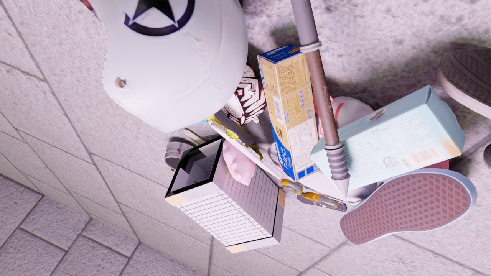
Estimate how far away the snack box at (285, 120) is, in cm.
53.9
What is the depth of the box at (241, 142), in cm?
66.1
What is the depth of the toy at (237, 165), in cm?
73.2
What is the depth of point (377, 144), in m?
0.427
